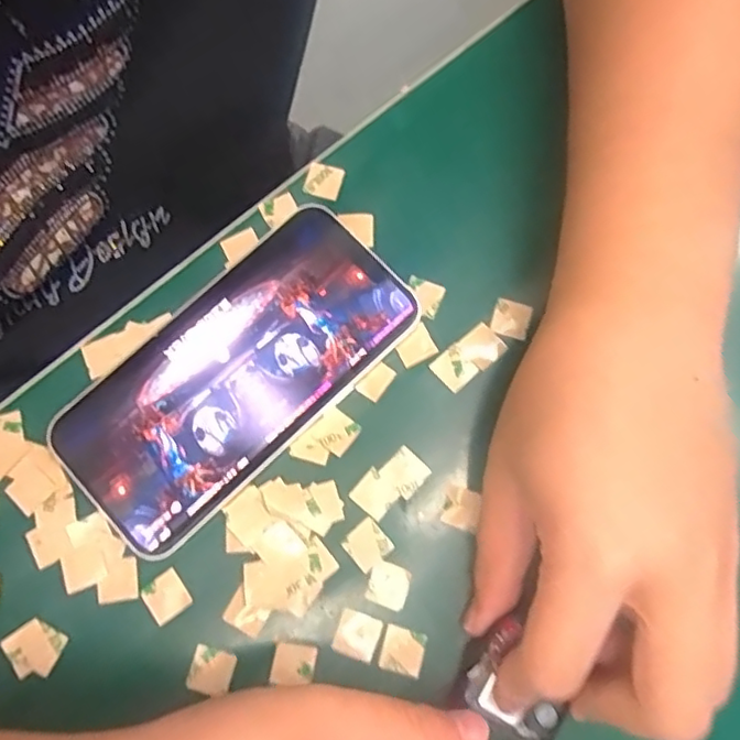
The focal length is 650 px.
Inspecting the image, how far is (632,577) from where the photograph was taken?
17.7 centimetres

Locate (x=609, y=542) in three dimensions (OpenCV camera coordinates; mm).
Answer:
(66, 48, 180)

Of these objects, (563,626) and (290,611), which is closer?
(563,626)

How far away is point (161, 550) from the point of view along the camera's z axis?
242 mm

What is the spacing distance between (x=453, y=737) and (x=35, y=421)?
0.640 feet

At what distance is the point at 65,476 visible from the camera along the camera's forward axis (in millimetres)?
254

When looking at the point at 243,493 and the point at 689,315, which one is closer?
the point at 689,315

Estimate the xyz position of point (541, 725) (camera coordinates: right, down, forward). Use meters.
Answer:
(0.060, 0.124, 0.228)

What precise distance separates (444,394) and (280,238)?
9.3 centimetres

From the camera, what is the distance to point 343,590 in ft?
0.80

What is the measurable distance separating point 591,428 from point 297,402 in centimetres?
11.2

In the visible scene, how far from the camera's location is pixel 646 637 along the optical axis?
0.18 metres

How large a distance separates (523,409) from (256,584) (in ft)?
0.39

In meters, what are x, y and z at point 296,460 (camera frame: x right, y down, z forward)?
(-0.029, 0.036, 0.256)

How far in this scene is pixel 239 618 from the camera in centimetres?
24.2

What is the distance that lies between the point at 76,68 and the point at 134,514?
157mm

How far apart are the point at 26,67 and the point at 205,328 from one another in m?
0.11

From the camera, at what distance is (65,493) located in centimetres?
25.4

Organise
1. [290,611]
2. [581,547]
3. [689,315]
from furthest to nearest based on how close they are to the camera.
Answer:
[290,611]
[689,315]
[581,547]

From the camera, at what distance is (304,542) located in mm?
248

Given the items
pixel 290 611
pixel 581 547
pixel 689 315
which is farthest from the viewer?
pixel 290 611

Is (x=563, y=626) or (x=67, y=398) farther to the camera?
(x=67, y=398)

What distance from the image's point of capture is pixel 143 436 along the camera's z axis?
252mm
